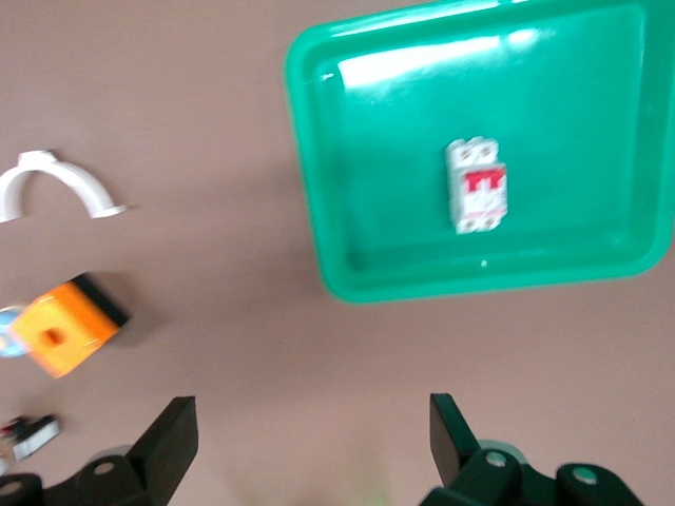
Query: camera to the green tray seen at [317, 220] distance pls
Give it in millimetres. Roughly is fine. Digits only.
Result: 406
Query: What's the depth to the point at [55, 407] (millimetres)? Roughly is fine. Digits only.
Result: 559
Query: How far is the point at [286, 39] from me, looking through this camera (millimetres)? Roughly is fine. Digits only.
Result: 373
Query: Now find how far the green tray seen at [317, 220] is from the point at [571, 438]. Give it in millimetres. Roughly is fine. Digits only.
Result: 410
